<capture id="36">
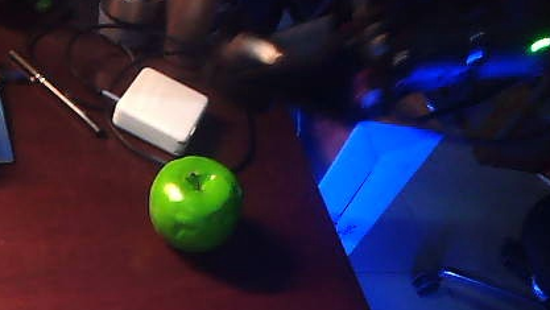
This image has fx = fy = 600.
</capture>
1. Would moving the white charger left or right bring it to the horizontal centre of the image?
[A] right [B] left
A
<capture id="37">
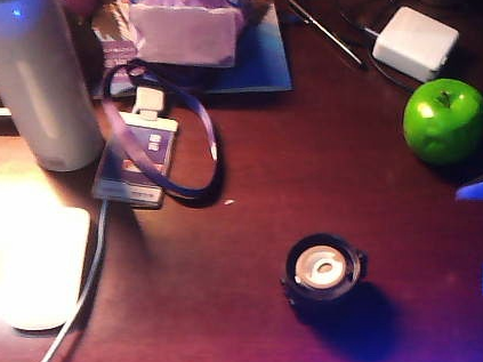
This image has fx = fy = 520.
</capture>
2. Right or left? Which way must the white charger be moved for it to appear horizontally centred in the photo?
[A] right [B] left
B
